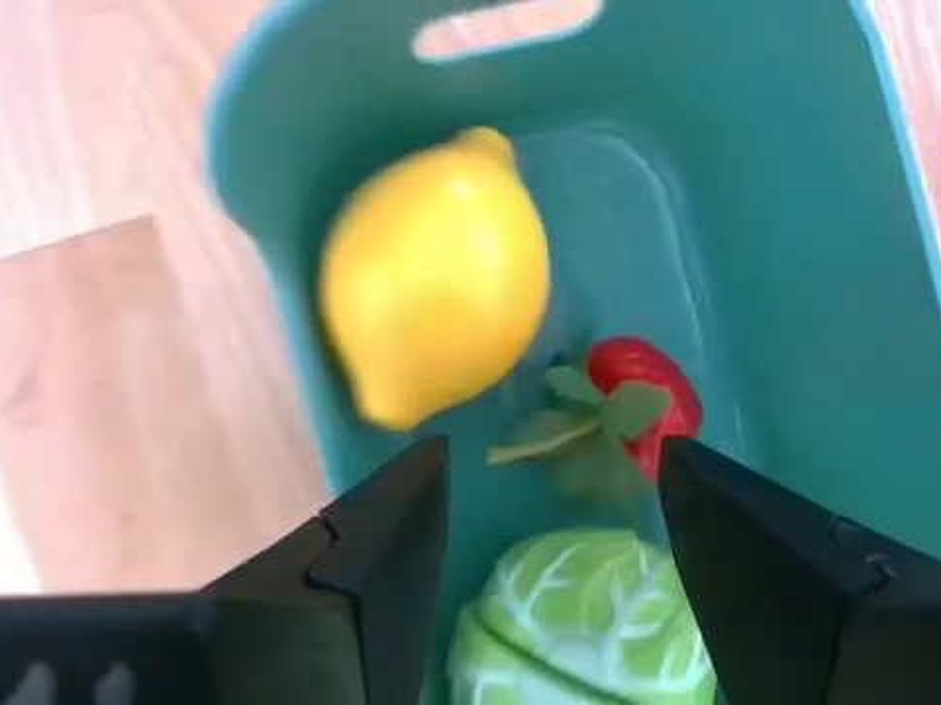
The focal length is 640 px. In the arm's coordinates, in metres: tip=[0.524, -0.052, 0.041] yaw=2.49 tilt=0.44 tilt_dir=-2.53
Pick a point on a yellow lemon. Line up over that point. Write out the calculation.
Yellow lemon: at (434, 282)
Where the gripper would land: (529, 454)
Offset right in the image: about -0.022 m
Offset up in the image: about 0.031 m
Image right, in the arm's axes = (cos(yaw), sin(yaw)) = (cos(2.49), sin(2.49)) = (-0.795, 0.606)
Image up, in the arm's axes = (-sin(yaw), cos(yaw)) = (-0.606, -0.795)
Move = offset right * image right + offset up * image up = -0.022 * (-0.795, 0.606) + 0.031 * (-0.606, -0.795) = (-0.001, -0.038) m
Target = tip + move = (0.524, -0.052) + (-0.001, -0.038) = (0.523, -0.090) m
Distance to move = sqrt((-0.001)^2 + (-0.038)^2) = 0.038 m
Lined up to begin with (within 0.02 m)? 0.038 >= 0.02, so no
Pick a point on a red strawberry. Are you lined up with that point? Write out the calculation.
Red strawberry: at (626, 359)
Where the gripper would land: (529, 454)
Offset right in the image: about 0.020 m
Offset up in the image: about 0.020 m
Image right, in the arm's axes = (cos(yaw), sin(yaw)) = (cos(2.49), sin(2.49)) = (-0.795, 0.606)
Image up, in the arm's axes = (-sin(yaw), cos(yaw)) = (-0.606, -0.795)
Move = offset right * image right + offset up * image up = 0.020 * (-0.795, 0.606) + 0.020 * (-0.606, -0.795) = (-0.028, -0.004) m
Target = tip + move = (0.524, -0.052) + (-0.028, -0.004) = (0.496, -0.056) m
Distance to move = sqrt((-0.028)^2 + (-0.004)^2) = 0.028 m
Lined up (within 0.02 m)? 0.028 >= 0.02, so no
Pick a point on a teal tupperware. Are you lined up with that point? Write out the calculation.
Teal tupperware: at (700, 118)
Where the gripper would land: (529, 454)
Offset right in the image: about 0.034 m
Offset up in the image: about 0.071 m
Image right, in the arm's axes = (cos(yaw), sin(yaw)) = (cos(2.49), sin(2.49)) = (-0.795, 0.606)
Image up, in the arm's axes = (-sin(yaw), cos(yaw)) = (-0.606, -0.795)
Move = offset right * image right + offset up * image up = 0.034 * (-0.795, 0.606) + 0.071 * (-0.606, -0.795) = (-0.070, -0.036) m
Target = tip + move = (0.524, -0.052) + (-0.070, -0.036) = (0.454, -0.088) m
Distance to move = sqrt((-0.070)^2 + (-0.036)^2) = 0.079 m
Lined up (within 0.02 m)? 0.079 >= 0.02, so no
